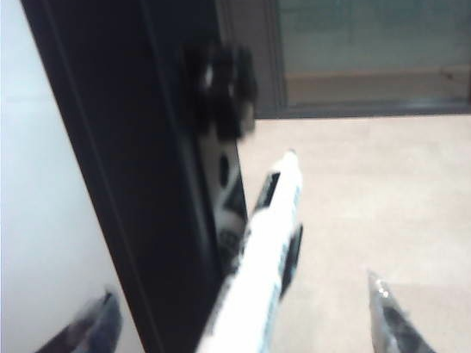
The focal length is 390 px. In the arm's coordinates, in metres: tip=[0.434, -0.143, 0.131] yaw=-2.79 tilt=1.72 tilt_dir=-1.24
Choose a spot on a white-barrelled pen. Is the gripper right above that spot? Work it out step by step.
White-barrelled pen: at (263, 257)
Spot straight below the gripper: (243, 297)
Error right in the image: about 0.004 m
Error up in the image: about 0.011 m
Image right, in the arm's axes = (cos(yaw), sin(yaw)) = (cos(-2.79), sin(-2.79)) = (-0.939, -0.344)
Image up, in the arm's axes = (-sin(yaw), cos(yaw)) = (0.344, -0.939)
Move = error right * image right + error up * image up = 0.004 * (-0.939, -0.344) + 0.011 * (0.344, -0.939) = (0.000, -0.012) m
Target = tip + move = (0.434, -0.143) + (0.000, -0.012) = (0.434, -0.155) m
Distance to move = sqrt(0.000^2 + (-0.012)^2) = 0.012 m
Lined up (within 0.02 m)? 0.012 < 0.02, so yes
